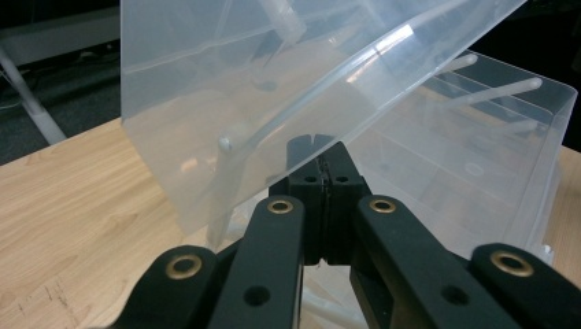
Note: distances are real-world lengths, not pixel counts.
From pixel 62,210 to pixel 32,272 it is 72 mm.
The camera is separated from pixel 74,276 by 283 mm.
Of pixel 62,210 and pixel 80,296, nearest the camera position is pixel 80,296.
